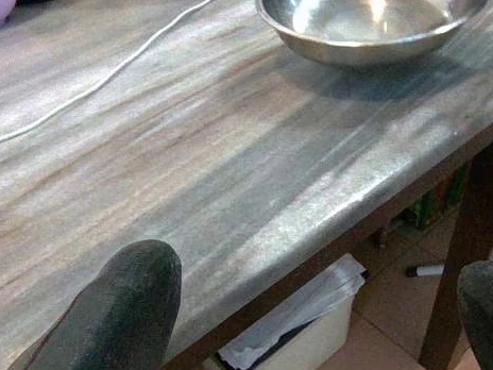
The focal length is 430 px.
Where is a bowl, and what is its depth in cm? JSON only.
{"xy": [371, 19], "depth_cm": 34.0}
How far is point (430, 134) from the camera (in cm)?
24.8
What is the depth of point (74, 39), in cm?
42.5
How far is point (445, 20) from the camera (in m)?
0.31
